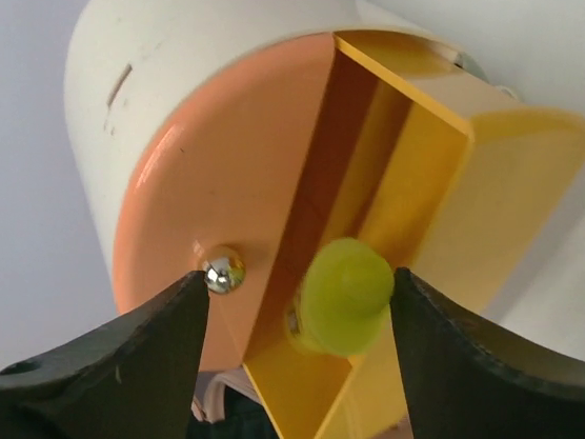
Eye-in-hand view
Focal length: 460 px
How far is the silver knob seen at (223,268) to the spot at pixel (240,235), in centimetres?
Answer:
1.8 centimeters
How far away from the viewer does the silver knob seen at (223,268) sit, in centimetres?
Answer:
21.3 centimeters
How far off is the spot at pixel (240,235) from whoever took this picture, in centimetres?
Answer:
22.0 centimeters
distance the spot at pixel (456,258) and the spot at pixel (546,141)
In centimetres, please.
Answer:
5.6 centimeters
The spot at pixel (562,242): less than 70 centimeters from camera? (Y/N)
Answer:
Y
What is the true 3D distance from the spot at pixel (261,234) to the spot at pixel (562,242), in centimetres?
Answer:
19.8 centimeters
